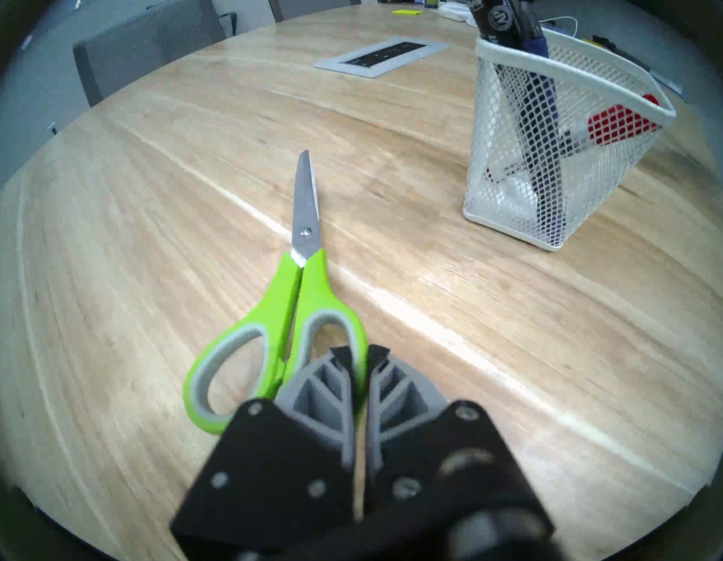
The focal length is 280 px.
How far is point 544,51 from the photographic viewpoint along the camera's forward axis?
96 millimetres

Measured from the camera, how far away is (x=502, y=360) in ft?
0.46

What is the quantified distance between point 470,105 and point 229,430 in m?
0.37

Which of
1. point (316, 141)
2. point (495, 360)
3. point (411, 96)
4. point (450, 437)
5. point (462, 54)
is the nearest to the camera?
point (450, 437)

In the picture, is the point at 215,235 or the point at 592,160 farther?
the point at 215,235

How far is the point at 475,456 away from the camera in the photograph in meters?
0.06

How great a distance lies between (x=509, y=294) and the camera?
0.16 m

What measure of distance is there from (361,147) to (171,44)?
90.51 inches

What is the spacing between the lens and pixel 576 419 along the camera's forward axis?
119mm

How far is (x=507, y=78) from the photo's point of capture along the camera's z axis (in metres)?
0.11

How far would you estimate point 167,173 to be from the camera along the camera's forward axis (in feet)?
0.83

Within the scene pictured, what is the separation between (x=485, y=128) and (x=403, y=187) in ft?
0.29

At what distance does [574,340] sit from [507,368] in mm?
45

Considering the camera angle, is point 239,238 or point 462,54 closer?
point 239,238

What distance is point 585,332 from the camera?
0.14 m

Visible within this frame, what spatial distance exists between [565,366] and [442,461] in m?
0.11

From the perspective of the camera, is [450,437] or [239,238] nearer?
[450,437]

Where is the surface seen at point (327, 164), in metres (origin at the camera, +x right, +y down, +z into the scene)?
(-0.030, -0.102, 0.241)

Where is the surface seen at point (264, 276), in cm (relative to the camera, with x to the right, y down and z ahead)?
(-6.1, -0.2, 17.6)

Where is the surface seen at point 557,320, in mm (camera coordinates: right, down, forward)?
(111, 23, 149)

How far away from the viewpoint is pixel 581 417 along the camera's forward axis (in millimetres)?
119

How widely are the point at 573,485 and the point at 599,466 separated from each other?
0.02 metres

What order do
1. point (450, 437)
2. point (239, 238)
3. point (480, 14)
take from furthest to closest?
point (239, 238)
point (480, 14)
point (450, 437)
